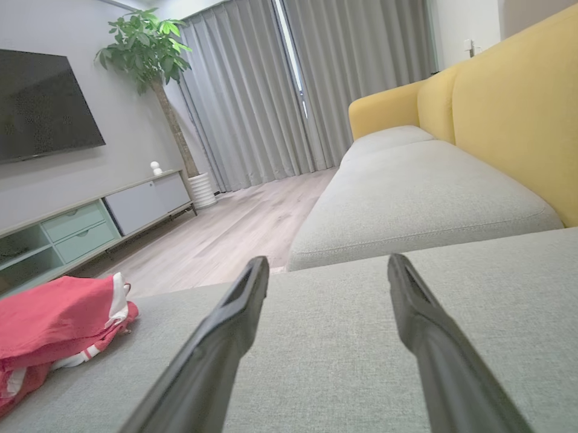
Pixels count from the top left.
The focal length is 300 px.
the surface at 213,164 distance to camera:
4.12 m.
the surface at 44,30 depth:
2.53 m.
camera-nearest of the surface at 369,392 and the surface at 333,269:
The surface at 369,392.
